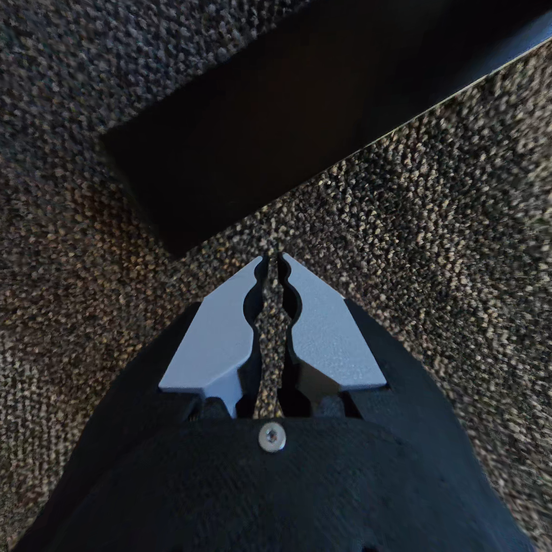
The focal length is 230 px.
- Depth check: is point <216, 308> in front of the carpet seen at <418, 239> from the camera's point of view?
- yes
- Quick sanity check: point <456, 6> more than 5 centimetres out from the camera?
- yes
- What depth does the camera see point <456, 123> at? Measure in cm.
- 15.5 centimetres
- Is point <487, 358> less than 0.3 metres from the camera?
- yes
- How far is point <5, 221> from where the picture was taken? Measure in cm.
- 15.9 centimetres
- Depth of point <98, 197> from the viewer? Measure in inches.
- 6.3 inches
